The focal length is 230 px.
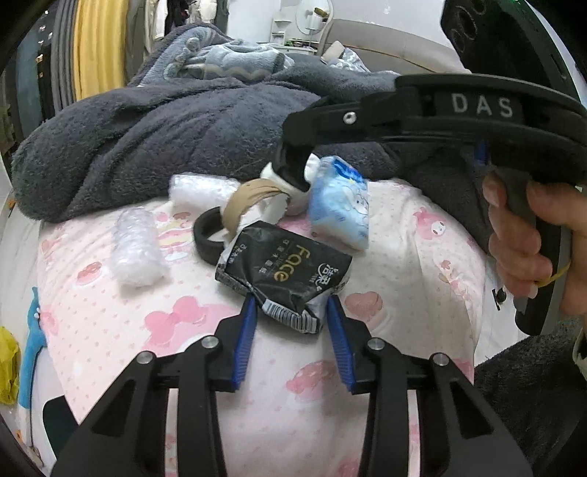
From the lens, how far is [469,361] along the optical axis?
0.382 ft

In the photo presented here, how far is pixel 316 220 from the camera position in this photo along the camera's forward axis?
6.61 inches

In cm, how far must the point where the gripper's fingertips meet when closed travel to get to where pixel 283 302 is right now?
1.5

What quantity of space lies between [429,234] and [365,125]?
0.646 ft

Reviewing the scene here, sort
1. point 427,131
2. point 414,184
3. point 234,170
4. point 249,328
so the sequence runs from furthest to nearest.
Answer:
point 414,184
point 234,170
point 249,328
point 427,131

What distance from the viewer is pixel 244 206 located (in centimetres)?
14.8

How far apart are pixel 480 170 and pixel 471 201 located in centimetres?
4.9

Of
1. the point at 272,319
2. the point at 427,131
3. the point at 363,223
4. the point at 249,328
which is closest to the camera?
the point at 427,131

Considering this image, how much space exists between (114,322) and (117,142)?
0.179 meters

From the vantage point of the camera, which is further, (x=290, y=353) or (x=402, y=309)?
(x=402, y=309)

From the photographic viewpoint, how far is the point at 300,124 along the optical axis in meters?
0.102

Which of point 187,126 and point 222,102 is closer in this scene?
point 187,126

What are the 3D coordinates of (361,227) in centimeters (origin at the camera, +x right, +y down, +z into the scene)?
(5.3, -1.2, 16.8)

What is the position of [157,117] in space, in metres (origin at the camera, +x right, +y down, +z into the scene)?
(-0.146, -0.136, 0.183)

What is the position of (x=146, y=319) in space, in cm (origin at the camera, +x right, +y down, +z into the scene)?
(-9.1, 4.8, 11.4)

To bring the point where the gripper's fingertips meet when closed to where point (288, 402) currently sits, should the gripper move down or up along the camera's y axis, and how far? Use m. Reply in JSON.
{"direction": "down", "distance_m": 0.049}

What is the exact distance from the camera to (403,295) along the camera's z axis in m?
0.155

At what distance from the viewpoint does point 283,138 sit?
0.363 feet

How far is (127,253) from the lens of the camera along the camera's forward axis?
0.117 metres

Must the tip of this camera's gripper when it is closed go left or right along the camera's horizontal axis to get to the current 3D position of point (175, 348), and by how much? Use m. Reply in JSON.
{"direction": "left", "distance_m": 0.067}

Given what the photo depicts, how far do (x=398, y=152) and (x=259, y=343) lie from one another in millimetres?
302

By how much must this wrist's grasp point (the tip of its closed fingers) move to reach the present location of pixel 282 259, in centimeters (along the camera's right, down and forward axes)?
(-0.6, -2.5, 0.6)

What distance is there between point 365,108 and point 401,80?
2.4 centimetres

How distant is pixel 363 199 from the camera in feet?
0.572

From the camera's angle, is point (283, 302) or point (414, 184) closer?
point (283, 302)

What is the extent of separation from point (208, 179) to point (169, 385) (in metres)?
0.162

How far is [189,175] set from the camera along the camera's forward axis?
179mm
